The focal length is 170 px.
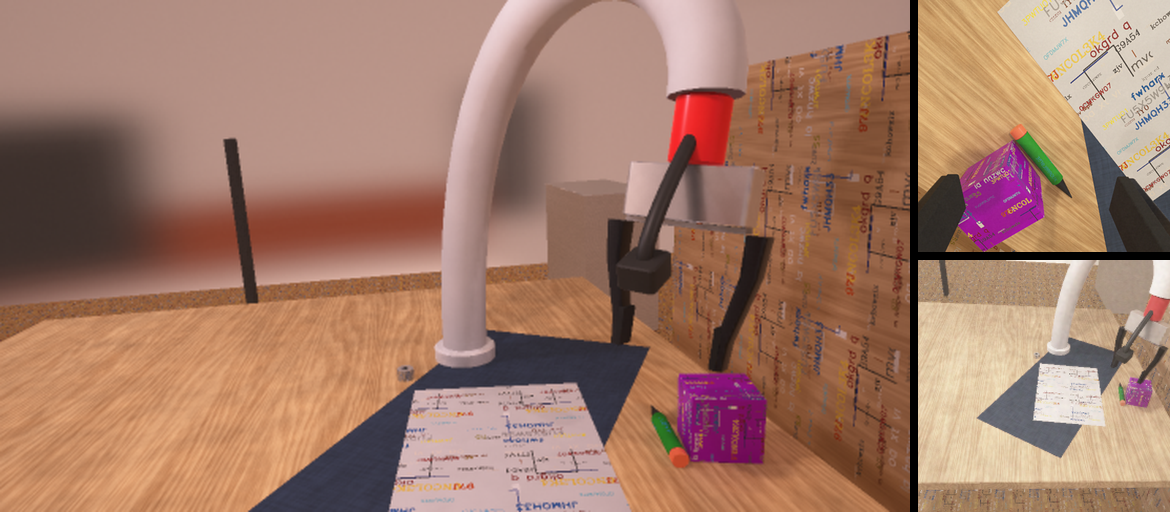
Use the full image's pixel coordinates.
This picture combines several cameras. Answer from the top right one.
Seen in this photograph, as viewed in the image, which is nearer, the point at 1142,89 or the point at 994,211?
the point at 994,211

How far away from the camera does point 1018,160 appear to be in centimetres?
17.1

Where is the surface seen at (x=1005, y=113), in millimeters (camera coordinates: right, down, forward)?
(-44, -14, 190)

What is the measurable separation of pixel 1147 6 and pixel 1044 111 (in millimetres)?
150

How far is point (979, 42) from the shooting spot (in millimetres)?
170

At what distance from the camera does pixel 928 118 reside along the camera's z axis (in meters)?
0.183

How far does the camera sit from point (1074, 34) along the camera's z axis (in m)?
0.175

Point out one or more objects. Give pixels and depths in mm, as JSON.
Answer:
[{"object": "box", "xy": [1000, 197], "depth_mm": 140}, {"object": "marker", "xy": [1039, 157], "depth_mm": 189}]

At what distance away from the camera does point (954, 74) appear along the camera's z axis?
0.175 metres

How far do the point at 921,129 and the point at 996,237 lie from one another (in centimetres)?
13.9

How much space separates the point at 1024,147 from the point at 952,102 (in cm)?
9.2

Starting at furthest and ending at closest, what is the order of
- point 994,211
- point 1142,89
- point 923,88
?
point 1142,89 → point 923,88 → point 994,211

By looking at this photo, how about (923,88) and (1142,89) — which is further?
(1142,89)

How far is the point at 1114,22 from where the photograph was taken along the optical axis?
176 mm

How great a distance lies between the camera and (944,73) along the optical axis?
174 millimetres

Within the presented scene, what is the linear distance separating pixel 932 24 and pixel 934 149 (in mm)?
130

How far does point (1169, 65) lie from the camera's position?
192 mm

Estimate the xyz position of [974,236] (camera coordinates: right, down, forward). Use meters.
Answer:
(-0.061, 0.097, 0.147)
